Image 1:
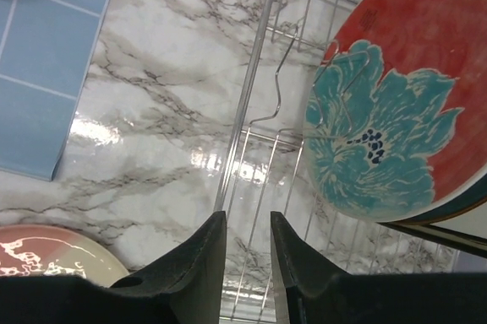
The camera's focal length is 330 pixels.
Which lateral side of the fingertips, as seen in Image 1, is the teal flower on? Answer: right
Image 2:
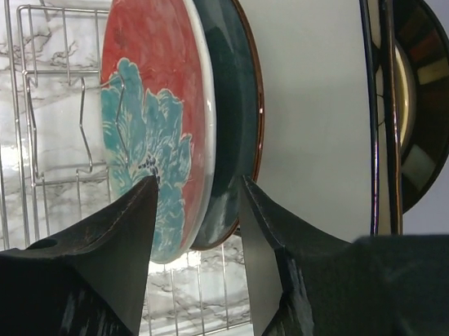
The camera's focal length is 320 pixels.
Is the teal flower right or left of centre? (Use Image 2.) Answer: left
